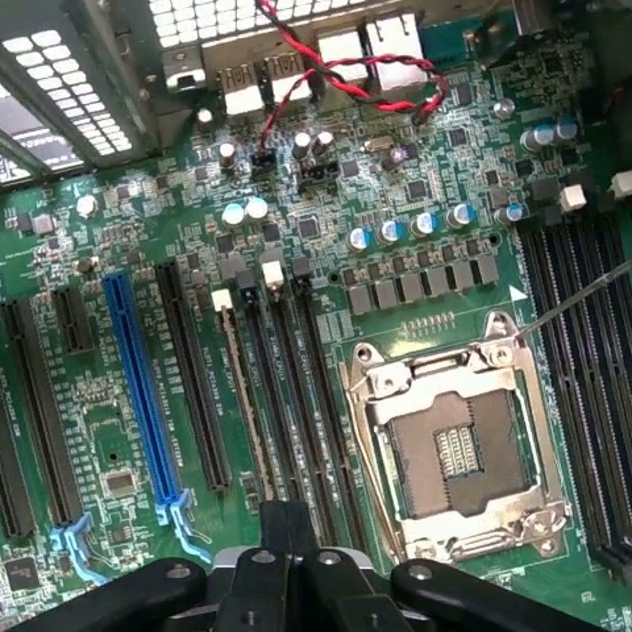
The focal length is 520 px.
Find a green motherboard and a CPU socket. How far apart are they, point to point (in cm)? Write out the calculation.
Green motherboard: pixel (5, 256), depth ≈ 20.6 cm
CPU socket: pixel (456, 440), depth ≈ 20.9 cm
Offset across the image ≈ 19.6 cm
Depth offset = 20.9 − 20.6 = 0.3 cm
Total distance = √(offset across the image² + depth offset²) = √(19.6² + 0.3²) = 19.6 cm
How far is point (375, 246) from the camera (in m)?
0.208
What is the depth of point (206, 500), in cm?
20.9
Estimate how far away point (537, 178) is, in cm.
20.8
